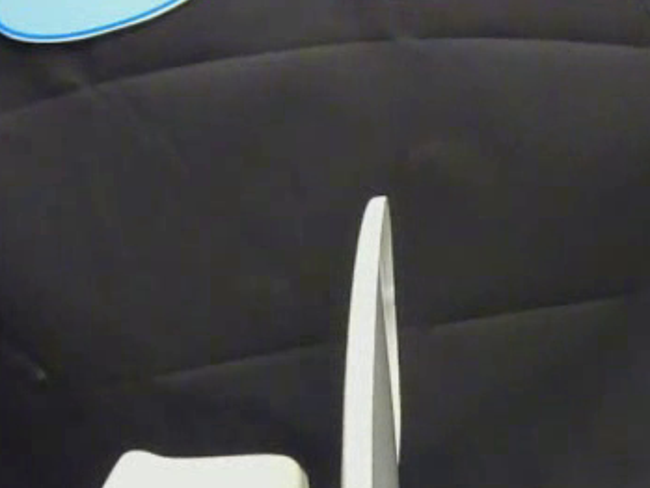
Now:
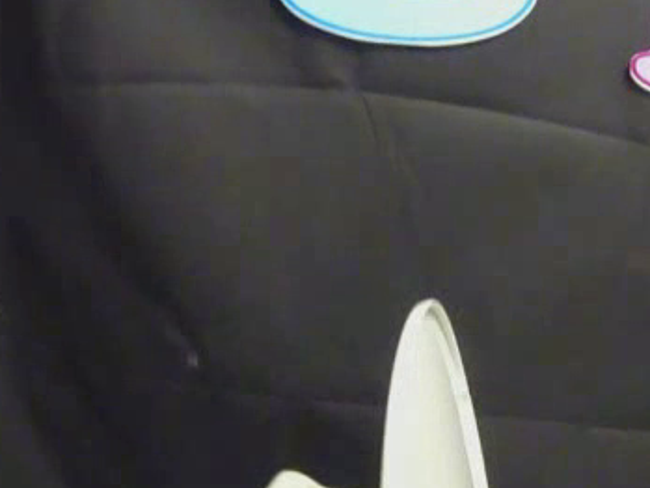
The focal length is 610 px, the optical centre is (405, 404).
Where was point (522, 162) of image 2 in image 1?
[266, 96]
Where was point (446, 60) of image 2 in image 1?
[164, 29]
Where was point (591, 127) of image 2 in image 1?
[328, 41]
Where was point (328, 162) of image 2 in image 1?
[87, 157]
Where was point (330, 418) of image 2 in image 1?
[176, 387]
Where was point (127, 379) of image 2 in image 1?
[1, 407]
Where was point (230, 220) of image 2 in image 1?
[24, 238]
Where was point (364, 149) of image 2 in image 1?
[114, 134]
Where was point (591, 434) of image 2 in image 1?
[443, 337]
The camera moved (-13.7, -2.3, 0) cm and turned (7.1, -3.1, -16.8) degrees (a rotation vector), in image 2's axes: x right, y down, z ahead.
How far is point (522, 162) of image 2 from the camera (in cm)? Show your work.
Match in image 1: (266, 96)
Lens distortion: too large to triangulate
Estimated depth ~ 60.0 cm
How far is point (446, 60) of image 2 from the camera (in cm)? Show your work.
Match in image 1: (164, 29)
Lens distortion: too large to triangulate
Estimated depth ~ 54.7 cm
